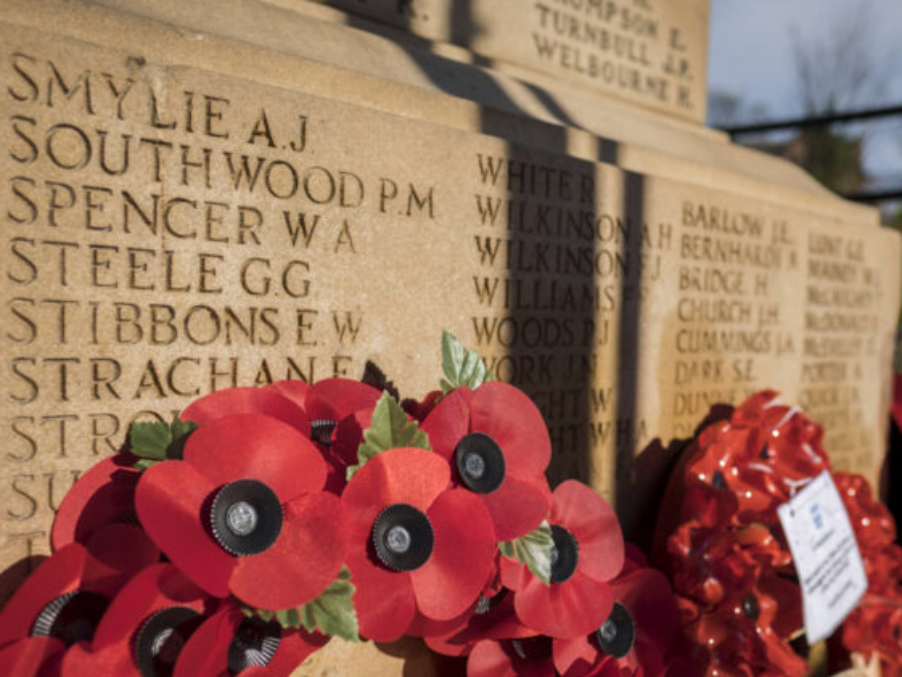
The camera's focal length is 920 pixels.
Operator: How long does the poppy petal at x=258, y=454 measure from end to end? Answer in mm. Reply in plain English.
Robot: It's 51 millimetres long.
